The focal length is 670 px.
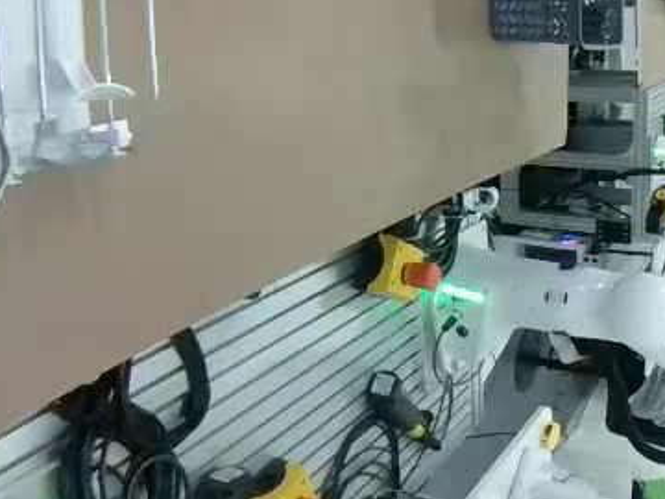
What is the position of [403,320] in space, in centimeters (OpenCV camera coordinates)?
(10.9, 10.9, 101.9)

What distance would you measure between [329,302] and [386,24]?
0.372 metres

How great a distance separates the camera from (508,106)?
3.036 ft

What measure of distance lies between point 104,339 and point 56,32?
20.4 centimetres

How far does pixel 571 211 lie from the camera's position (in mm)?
2975

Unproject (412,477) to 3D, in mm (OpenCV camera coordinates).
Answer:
(134, 395, 1104)

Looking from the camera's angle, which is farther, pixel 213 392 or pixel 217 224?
pixel 213 392

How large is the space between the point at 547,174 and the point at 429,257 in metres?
2.242

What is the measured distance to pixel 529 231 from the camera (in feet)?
10.014

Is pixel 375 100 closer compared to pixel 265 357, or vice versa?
pixel 375 100

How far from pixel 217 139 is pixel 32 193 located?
159mm

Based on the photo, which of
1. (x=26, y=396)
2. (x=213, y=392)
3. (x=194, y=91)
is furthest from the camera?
(x=213, y=392)

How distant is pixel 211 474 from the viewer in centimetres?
72.0

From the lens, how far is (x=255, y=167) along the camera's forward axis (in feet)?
1.778

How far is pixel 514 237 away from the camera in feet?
10.108

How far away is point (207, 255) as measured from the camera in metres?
0.510

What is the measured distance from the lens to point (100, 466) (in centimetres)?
56.9

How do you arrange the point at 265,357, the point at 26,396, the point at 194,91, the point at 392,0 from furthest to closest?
1. the point at 265,357
2. the point at 392,0
3. the point at 194,91
4. the point at 26,396

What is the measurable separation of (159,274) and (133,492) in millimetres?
265

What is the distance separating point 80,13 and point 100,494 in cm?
40.6

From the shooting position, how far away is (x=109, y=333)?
44.3 centimetres

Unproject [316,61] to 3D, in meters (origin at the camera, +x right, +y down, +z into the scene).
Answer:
(-0.017, -0.167, 0.582)

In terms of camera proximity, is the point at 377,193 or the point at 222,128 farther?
the point at 377,193
